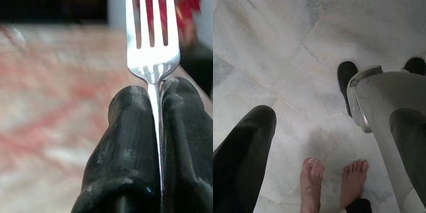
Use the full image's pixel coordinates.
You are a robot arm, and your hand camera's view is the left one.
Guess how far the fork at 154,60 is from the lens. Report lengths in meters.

0.111 meters

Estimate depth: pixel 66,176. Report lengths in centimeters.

28.9 centimeters

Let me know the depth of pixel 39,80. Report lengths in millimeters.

492 millimeters

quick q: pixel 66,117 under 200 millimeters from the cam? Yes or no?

no

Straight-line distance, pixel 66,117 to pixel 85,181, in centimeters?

31.8 centimeters

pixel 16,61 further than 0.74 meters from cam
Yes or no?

no

